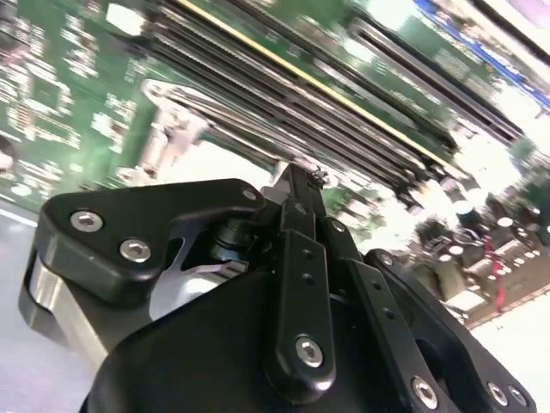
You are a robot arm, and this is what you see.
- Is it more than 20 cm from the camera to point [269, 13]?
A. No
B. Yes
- A. No
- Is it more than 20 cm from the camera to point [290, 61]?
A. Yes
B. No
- B. No
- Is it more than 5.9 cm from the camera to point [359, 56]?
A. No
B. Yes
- B. Yes
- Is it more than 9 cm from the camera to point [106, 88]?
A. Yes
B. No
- A. Yes
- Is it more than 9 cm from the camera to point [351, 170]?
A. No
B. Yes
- B. Yes
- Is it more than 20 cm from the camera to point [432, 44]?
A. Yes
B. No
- B. No
